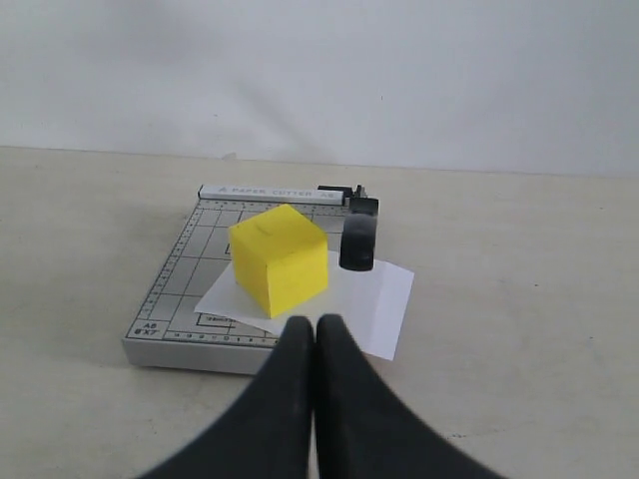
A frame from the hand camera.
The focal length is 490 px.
Say the depth of the spot at pixel [106, 303]. Answer: 485 millimetres
What depth would a depth sensor at the camera report for the spot at pixel [282, 64]? Answer: 628 millimetres
What's the camera depth reading for the spot at pixel [37, 18]? Answer: 637 millimetres
Between the spot at pixel [125, 337] and the spot at pixel [29, 202], what's closest to the camera? Answer: the spot at pixel [125, 337]
Tell me the distance from the viewpoint to the spot at pixel [389, 86]. Answer: 625 millimetres
